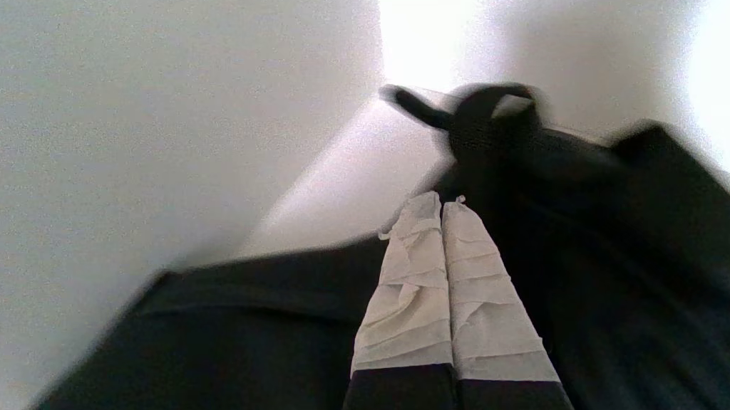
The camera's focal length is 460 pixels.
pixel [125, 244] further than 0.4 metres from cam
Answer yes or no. No
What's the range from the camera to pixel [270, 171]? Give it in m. 0.34
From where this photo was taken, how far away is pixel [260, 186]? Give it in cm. 34
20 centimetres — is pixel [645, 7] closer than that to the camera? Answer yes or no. No
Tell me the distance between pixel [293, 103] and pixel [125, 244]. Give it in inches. 6
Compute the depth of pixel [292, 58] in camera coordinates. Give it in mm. 319
